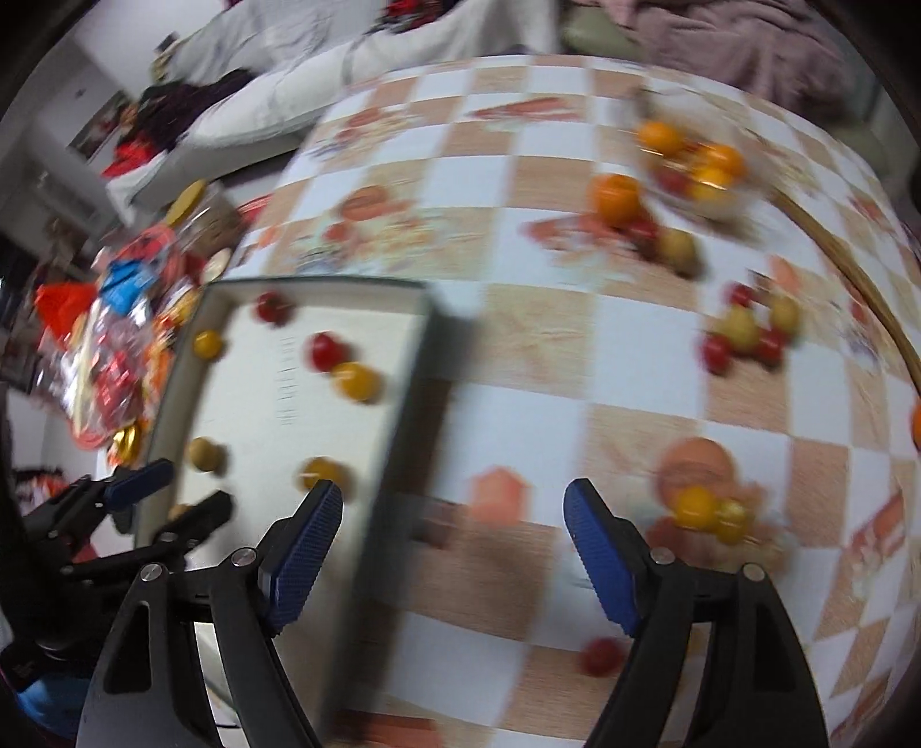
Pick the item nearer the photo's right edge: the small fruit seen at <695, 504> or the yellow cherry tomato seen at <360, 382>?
the small fruit
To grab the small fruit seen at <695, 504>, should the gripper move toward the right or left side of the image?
right
